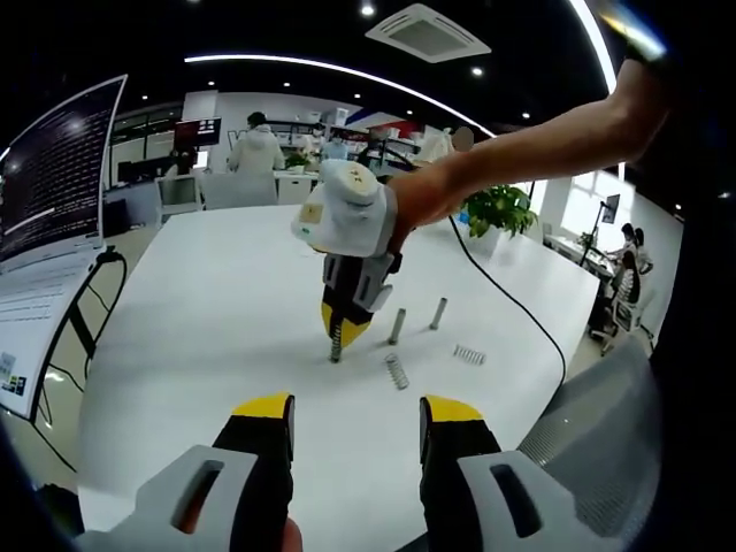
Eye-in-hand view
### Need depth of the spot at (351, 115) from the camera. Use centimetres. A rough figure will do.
The depth is 491 centimetres.

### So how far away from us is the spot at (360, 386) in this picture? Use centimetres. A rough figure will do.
28 centimetres, roughly.

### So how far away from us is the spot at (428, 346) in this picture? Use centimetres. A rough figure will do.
It's roughly 36 centimetres from the lens.

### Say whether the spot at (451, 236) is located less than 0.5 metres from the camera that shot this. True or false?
False.

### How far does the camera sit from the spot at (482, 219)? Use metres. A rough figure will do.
Roughly 0.80 metres from the viewpoint.

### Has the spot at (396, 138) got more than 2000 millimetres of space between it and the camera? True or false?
True.

